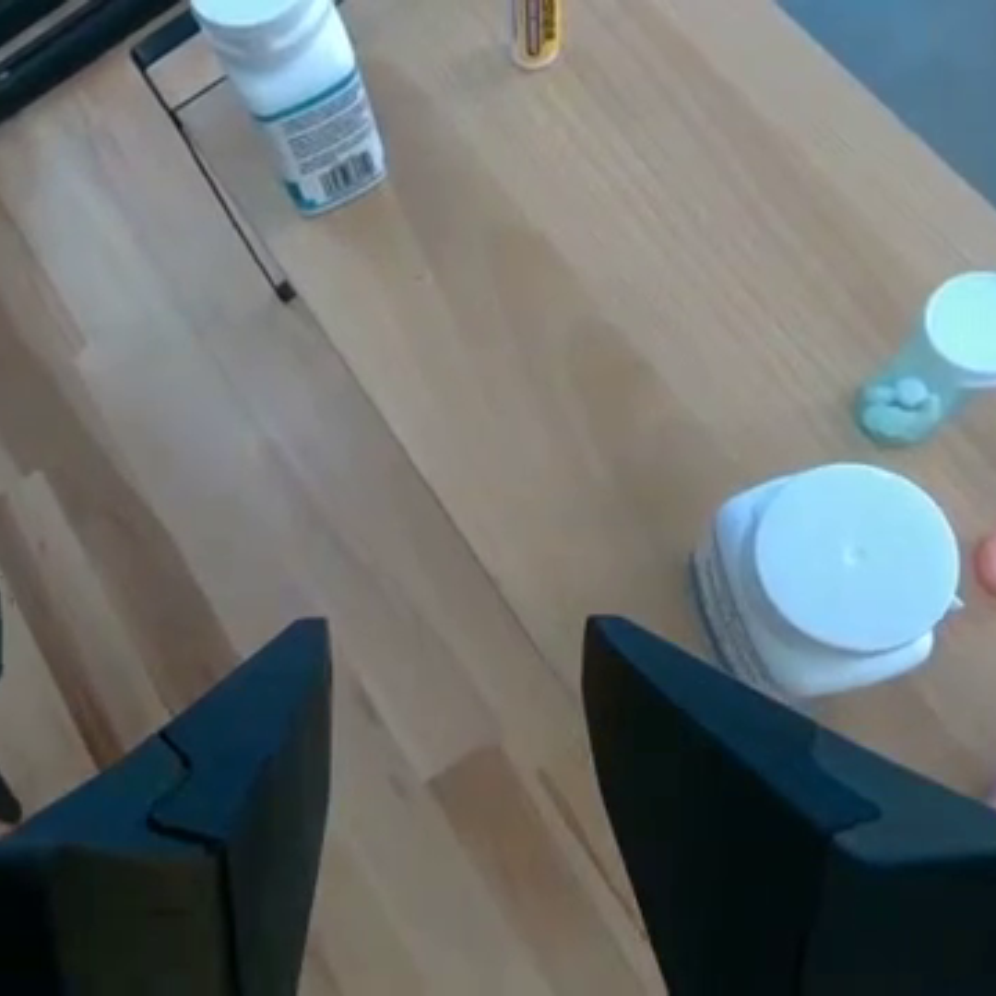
Between the wide white bottle at pixel (836, 576) and the labelled white bottle at pixel (300, 95), the one closer to the gripper's fingertips is the wide white bottle.
The vertical direction in the image that takes the gripper away from the green-tinted vial is down.
Carrying the labelled white bottle at pixel (300, 95) to the green-tinted vial means a horizontal move to the right in the frame.
